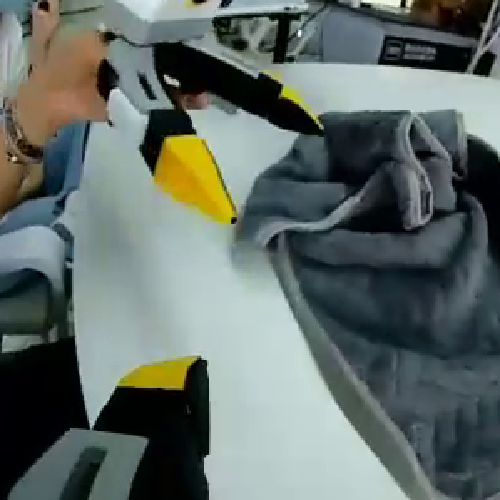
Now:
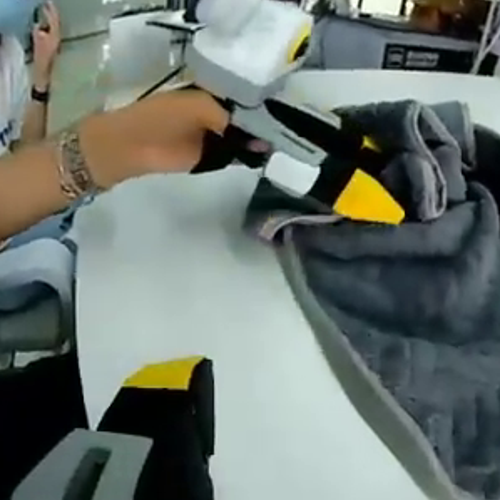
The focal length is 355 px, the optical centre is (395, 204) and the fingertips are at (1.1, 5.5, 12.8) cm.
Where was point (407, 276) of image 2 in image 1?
[395, 287]
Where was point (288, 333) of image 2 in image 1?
[281, 339]
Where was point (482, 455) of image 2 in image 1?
[460, 463]
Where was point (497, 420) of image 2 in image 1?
[475, 431]
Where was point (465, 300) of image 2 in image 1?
[451, 313]
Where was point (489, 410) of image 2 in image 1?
[468, 421]
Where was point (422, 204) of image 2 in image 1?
[407, 213]
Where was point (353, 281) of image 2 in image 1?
[344, 290]
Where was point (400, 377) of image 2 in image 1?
[387, 388]
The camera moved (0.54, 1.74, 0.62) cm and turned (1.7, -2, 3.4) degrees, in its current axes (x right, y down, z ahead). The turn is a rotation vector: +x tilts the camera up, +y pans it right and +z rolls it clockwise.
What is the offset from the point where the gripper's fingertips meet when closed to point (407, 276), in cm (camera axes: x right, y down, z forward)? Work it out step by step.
Match in image 1: (395, 287)
Lens distortion: small
With the camera's turn undone = (395, 287) rotated by (-1.7, 2, -3.4) degrees = (413, 298)
Parallax in y = 298 - 276 = 22 px
Pixels from centre = 298 - 204 = 94 px
Depth = (focal length * move down - pixels from centre * move ahead) / parallax = (355 * 1.74 - 94 * 0.62) / 22 = (617.7 - 58.28) / 22 = 559.42 / 22 = 25.4 cm
Right of the camera = (x - centre x) * depth / focal length = (407 - 395) * 25.4 / 355 = 0.9 cm
Down from the camera = (y - centre y) * depth / focal length = (276 - 204) * 25.4 / 355 = 5.2 cm
Offset = (right, down, depth) - fingertips = (0.9, 5.2, 25.4) - (1.1, 5.5, 12.8) = (-0.2, -0.3, 12.6) cm
Between the fingers? no
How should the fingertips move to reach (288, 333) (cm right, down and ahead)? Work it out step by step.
Match in image 1: (281, 339)
Lens distortion: too large to triangulate
Estimated depth ≈ 19.7 cm
Right of the camera ≈ -6.5 cm
Down from the camera ≈ 7.8 cm
Offset = (right, down, depth) - fingertips = (-6.5, 7.8, 19.7) - (1.1, 5.5, 12.8) = (-7.6, 2.3, 6.9) cm
Between the fingers? no
